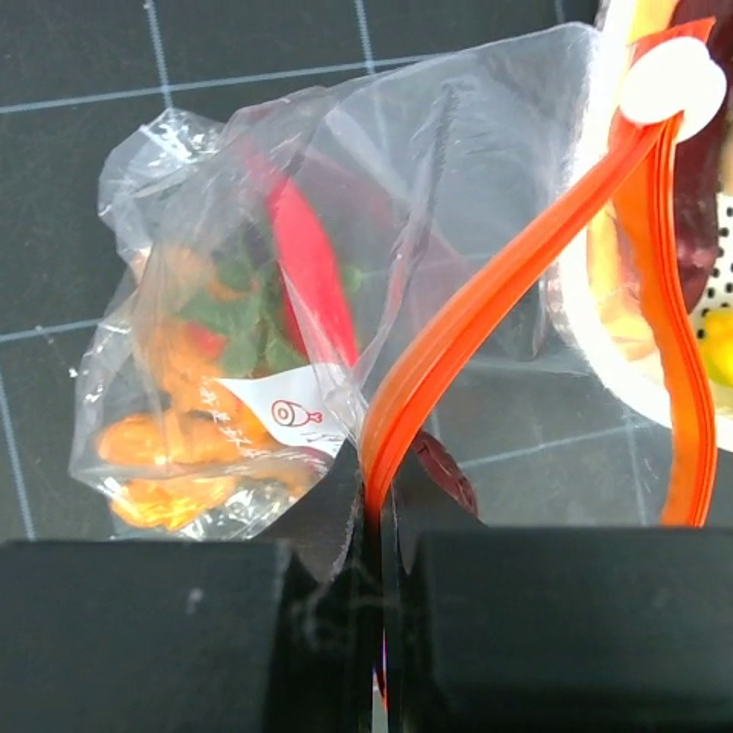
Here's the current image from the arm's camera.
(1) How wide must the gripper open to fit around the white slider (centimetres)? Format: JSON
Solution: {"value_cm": 1.6}
